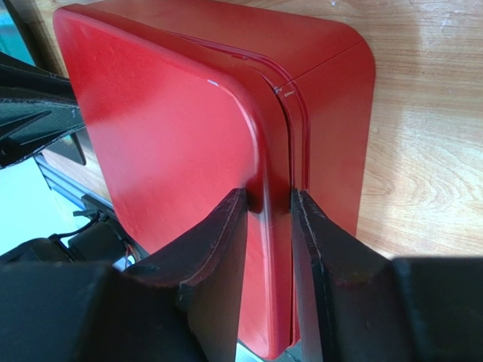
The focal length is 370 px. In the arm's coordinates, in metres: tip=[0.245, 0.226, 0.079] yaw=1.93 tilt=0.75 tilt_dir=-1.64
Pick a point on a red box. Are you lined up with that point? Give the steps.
Red box: at (222, 86)
Spot straight below the gripper: (269, 195)
Error right in the picture ≈ -0.014 m
Error up in the picture ≈ 0.046 m
Picture right, in the arm's axes = (cos(yaw), sin(yaw)) = (cos(1.93), sin(1.93)) = (-0.352, 0.936)
Picture up, in the arm's axes = (-sin(yaw), cos(yaw)) = (-0.936, -0.352)
Move = error right × picture right + error up × picture up = -0.014 × (-0.352, 0.936) + 0.046 × (-0.936, -0.352) = (-0.038, -0.029) m
Target = tip + move = (0.245, 0.226) + (-0.038, -0.029) = (0.207, 0.197) m
Distance to move = √((-0.038)² + (-0.029)²) = 0.048 m
Lined up (within 0.02 m)? 0.048 ≥ 0.02, so no
